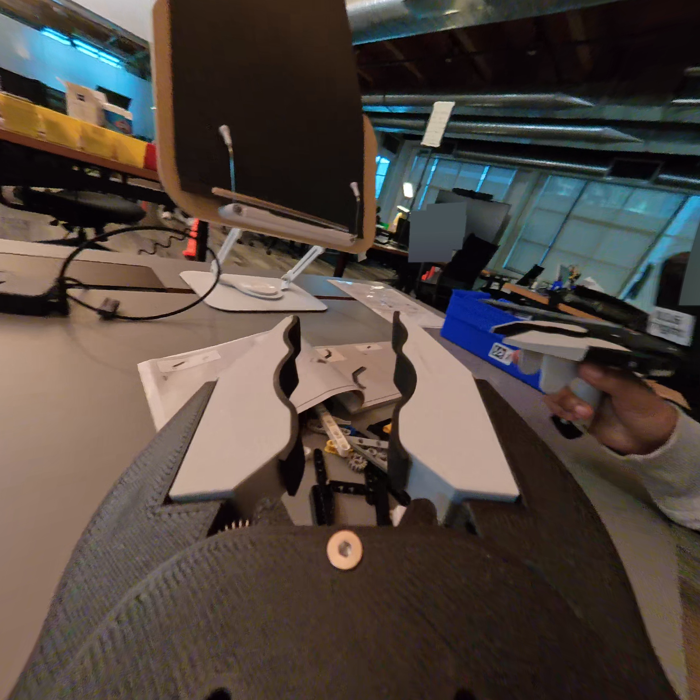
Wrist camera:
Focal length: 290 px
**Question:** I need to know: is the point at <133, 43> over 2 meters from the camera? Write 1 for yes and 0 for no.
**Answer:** 1

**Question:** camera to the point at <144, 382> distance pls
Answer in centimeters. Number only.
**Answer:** 25.0

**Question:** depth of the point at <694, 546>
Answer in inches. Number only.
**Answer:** 11.1

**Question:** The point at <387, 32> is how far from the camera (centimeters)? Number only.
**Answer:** 304.4

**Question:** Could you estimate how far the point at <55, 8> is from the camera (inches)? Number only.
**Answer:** 157.8

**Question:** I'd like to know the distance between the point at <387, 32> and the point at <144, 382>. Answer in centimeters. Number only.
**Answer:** 437.6

